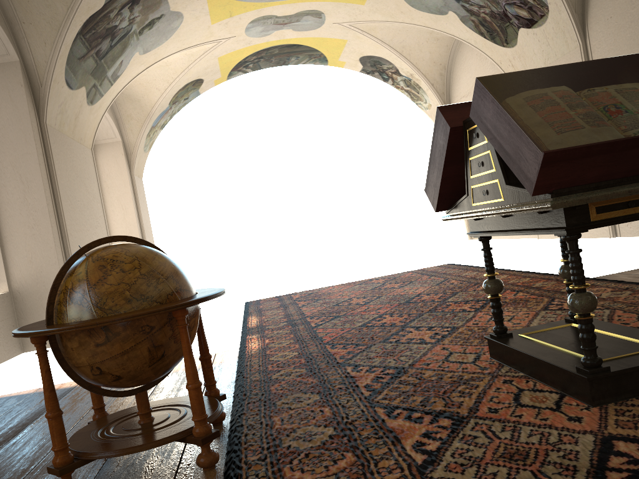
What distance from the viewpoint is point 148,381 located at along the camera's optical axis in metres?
3.39

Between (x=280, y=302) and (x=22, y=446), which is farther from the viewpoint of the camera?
(x=280, y=302)

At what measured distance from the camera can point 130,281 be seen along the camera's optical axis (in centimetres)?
316

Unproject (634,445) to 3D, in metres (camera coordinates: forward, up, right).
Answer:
(2.52, -0.89, 1.44)

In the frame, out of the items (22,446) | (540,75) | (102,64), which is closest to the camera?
(540,75)

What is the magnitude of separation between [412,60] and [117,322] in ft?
56.9

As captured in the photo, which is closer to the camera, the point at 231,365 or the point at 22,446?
the point at 22,446

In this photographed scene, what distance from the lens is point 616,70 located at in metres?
3.24

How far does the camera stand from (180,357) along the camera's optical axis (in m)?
3.44

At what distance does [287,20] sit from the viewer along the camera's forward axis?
1625 cm

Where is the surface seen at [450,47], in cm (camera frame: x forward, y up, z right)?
(1807, 665, 427)

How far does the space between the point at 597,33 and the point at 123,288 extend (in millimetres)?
11667

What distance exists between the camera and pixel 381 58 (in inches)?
743

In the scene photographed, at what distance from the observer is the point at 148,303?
3.17m

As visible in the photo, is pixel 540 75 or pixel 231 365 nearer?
pixel 540 75

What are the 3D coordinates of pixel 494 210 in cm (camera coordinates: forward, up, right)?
(347, 25, 110)

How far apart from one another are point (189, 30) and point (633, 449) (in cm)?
1445

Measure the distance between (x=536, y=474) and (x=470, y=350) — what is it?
2.27 m

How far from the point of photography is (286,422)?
12.1 ft

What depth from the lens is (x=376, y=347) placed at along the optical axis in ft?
17.7

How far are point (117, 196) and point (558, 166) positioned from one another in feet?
55.7

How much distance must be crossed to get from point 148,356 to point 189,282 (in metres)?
0.54

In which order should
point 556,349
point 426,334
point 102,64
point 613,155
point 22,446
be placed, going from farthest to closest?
point 102,64 > point 426,334 > point 22,446 > point 556,349 > point 613,155
